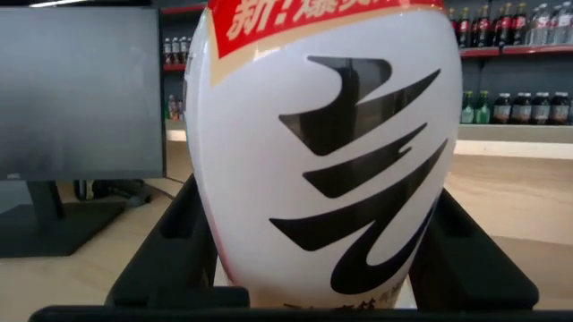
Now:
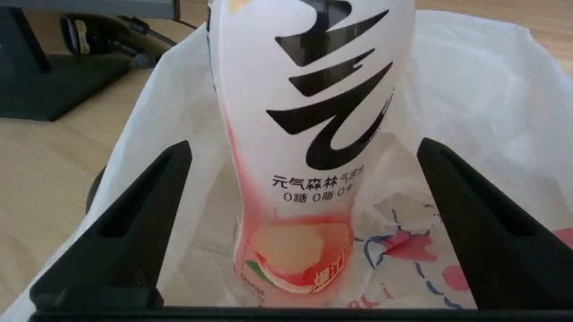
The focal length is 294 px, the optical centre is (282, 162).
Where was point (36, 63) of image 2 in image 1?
[55, 213]
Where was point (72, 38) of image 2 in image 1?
[80, 188]
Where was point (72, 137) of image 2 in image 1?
[85, 266]
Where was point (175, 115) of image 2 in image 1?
hidden
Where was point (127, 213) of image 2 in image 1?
on the gripper
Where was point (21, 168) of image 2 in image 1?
[49, 293]
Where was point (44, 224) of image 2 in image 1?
out of view
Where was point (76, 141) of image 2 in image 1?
[88, 269]
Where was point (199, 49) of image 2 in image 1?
hidden
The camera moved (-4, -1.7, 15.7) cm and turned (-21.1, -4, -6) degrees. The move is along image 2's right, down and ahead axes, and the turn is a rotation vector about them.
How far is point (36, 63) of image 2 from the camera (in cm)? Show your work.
Same point in image 1: (55, 213)
Lens distortion: small
With the camera's turn undone = (55, 213) rotated by (21.1, 4, 6) degrees = (84, 81)
Parallax in x = 84 - 36 = 48 px
Pixels from centre = 84 - 282 = -198 px
Depth = (focal length · move right - pixels from centre · move ahead) / parallax = (294 · (-4) - (-198) · 15.7) / 48 = (-1176 - (-3108.6)) / 48 = 1932.6 / 48 = 40.3 cm
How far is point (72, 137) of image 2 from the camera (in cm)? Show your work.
Same point in image 1: (85, 266)
Lens distortion: small
With the camera's turn undone = (85, 266) rotated by (21.1, 4, 6) degrees = (118, 134)
Parallax in x = 118 - 72 = 46 px
Pixels from centre = 118 - 282 = -164 px
Depth = (focal length · move right - pixels from centre · move ahead) / parallax = (294 · (-4) - (-164) · 15.7) / 46 = (-1176 - (-2574.8)) / 46 = 1398.8 / 46 = 30.4 cm
